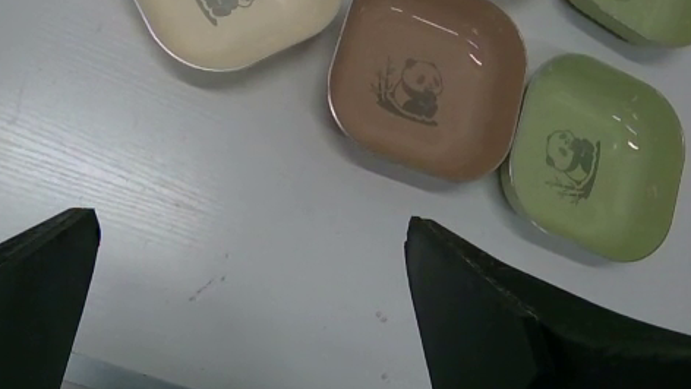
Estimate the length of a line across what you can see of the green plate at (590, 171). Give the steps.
True size ≈ 13.8 cm
Edges: (563, 236), (634, 77)
Size in the image = √((634 - 563)² + (236 - 77)²) = 174 px
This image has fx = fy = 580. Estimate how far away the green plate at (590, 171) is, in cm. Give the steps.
Depth = focal length × true size / size in the image = 580 × 13.8 / 174 = 46.0 cm
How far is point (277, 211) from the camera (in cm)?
39.7
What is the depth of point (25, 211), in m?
0.36
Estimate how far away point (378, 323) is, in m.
0.40
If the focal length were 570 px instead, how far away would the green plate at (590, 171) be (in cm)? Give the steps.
Depth = focal length × true size / size in the image = 570 × 13.8 / 174 = 45.2 cm
